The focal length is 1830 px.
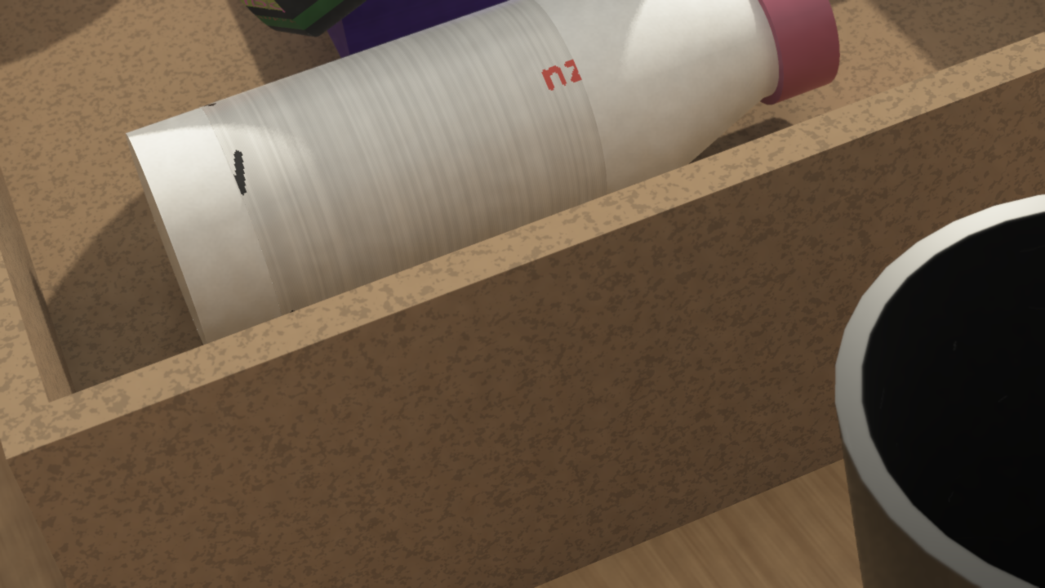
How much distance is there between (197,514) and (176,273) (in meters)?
0.099

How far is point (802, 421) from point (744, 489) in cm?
1.7

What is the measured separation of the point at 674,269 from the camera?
11.14 inches

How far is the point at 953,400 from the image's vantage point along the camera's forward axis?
242 mm

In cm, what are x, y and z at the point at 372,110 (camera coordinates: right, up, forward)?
(-2.8, 3.5, 34.4)

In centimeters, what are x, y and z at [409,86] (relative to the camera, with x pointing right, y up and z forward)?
(-2.1, 3.9, 34.7)

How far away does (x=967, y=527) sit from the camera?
25.9cm

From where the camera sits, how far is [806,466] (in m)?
0.329

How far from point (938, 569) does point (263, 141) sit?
0.182 m

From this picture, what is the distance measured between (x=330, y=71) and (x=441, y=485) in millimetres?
98

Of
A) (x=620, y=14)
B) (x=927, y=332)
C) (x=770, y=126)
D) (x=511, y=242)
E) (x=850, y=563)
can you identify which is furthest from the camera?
(x=770, y=126)

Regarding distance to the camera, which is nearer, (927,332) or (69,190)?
(927,332)

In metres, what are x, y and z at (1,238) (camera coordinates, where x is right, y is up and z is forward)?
(-0.086, 0.009, 0.302)

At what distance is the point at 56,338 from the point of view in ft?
1.211

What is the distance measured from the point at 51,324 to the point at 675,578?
138 millimetres

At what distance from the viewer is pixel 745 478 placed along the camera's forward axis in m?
0.324

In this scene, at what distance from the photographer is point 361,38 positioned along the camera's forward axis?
1.356ft

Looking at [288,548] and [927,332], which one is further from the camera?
[288,548]

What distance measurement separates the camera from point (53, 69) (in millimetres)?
443

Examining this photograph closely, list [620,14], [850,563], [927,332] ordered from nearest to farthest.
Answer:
[927,332], [850,563], [620,14]

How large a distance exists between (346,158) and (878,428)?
0.474 ft

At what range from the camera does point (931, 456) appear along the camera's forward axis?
245 millimetres
